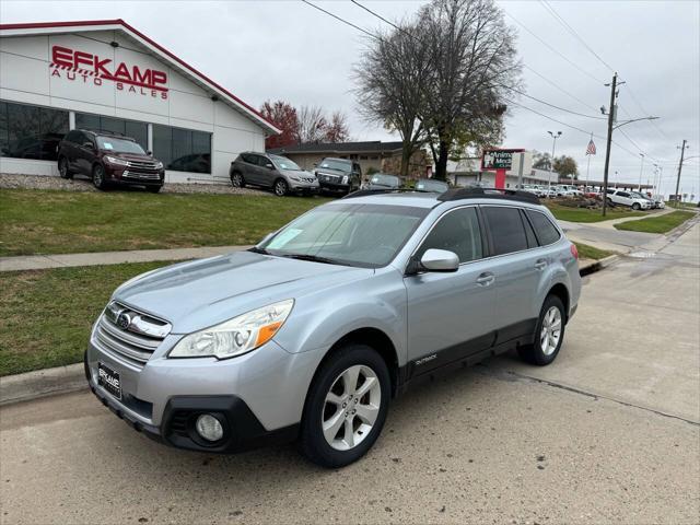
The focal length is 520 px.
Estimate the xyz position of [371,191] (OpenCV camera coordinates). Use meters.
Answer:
(0.20, -0.67, 4.91)

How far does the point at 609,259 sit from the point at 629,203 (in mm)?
45890

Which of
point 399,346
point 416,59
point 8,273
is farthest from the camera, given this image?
point 416,59

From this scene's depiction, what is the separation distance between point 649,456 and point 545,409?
2.71 feet

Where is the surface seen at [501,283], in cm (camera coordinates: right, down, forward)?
(127, 18, 434)

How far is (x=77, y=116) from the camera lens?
19172 mm

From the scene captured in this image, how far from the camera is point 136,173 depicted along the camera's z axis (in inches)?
625

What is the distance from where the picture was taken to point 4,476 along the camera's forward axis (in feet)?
9.95

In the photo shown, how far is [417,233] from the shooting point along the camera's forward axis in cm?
379

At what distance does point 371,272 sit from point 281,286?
631 millimetres

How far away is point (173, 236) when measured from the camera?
1121cm

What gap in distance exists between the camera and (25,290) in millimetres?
6227

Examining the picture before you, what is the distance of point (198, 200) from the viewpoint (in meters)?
16.6

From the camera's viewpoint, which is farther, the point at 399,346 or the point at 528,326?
the point at 528,326

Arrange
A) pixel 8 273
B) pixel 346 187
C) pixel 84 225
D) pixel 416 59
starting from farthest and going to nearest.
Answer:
pixel 416 59, pixel 346 187, pixel 84 225, pixel 8 273

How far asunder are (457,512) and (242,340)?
4.87 ft

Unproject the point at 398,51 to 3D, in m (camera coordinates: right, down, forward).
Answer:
(3.57, -15.44, 37.81)

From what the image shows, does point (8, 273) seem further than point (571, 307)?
Yes

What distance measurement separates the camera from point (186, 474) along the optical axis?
3.10 meters

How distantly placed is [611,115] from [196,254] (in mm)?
31013

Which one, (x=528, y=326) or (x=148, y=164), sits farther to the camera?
(x=148, y=164)

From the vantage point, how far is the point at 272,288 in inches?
121

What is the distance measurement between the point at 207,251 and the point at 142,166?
7.55m
